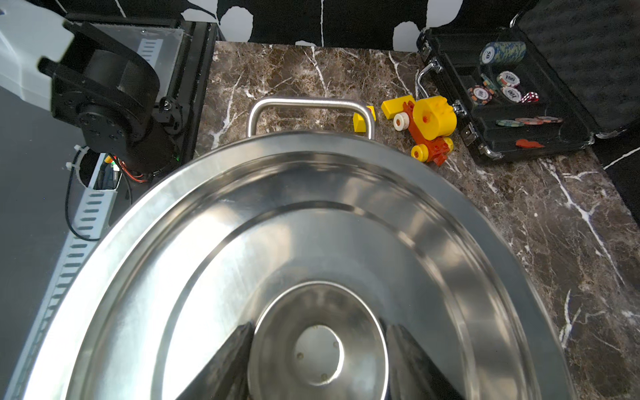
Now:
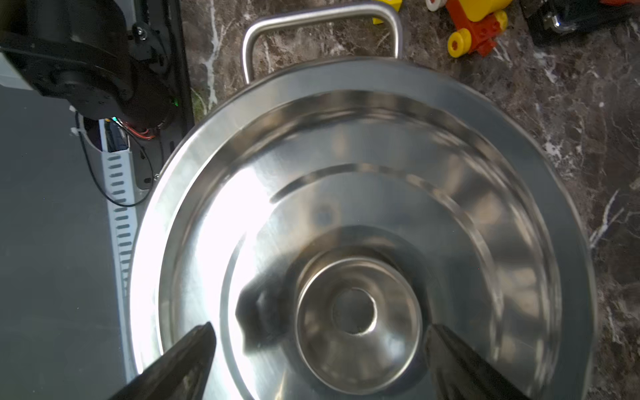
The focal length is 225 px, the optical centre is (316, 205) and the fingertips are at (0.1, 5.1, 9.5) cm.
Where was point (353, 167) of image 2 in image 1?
[326, 205]
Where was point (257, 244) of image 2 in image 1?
[220, 271]
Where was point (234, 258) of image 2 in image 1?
[190, 284]
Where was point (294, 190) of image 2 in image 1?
[267, 219]
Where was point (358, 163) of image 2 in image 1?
[331, 202]
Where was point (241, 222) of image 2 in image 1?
[205, 247]
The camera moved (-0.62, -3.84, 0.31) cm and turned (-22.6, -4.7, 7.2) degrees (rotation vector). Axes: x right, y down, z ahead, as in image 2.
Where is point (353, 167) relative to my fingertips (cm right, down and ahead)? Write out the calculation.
In image 1: (326, 205)
Lens distortion: small
Without the rotation = (326, 205) rotated by (22.6, 4.7, -7.2) degrees = (340, 108)
Disparity in y = 108 − 167 = -59 px
Pixels from centre = 108 − 205 = -97 px
Depth = (focal length × move down − pixels from centre × move ahead) ÷ disparity = (225 × (-3.84) − (-97) × 0.31) ÷ (-59) = (-864 − (-30.07)) ÷ (-59) = -833.93 ÷ (-59) = 14.1 cm
Right of the camera ≈ 2.3 cm
Down from the camera ≈ -2.2 cm
Offset = (right, down, depth) − fingertips = (2.3, -2.2, 14.1) − (0.1, 5.1, 9.5) = (2.2, -7.3, 4.6) cm
Between the fingers? no
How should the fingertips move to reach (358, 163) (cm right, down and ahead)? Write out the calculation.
In image 1: (331, 202)
Lens distortion: small
Without the rotation = (331, 202) rotated by (22.6, 4.7, -7.2) degrees = (346, 104)
Disparity in y = 104 − 163 = -59 px
Pixels from centre = 104 − 205 = -101 px
Depth = (focal length × move down − pixels from centre × move ahead) ÷ disparity = (225 × (-3.84) − (-101) × 0.31) ÷ (-59) = (-864 − (-31.31)) ÷ (-59) = -832.69 ÷ (-59) = 14.1 cm
Right of the camera ≈ 2.6 cm
Down from the camera ≈ -2.4 cm
Offset = (right, down, depth) − fingertips = (2.6, -2.4, 14.1) − (0.1, 5.1, 9.5) = (2.5, -7.5, 4.6) cm
Between the fingers? no
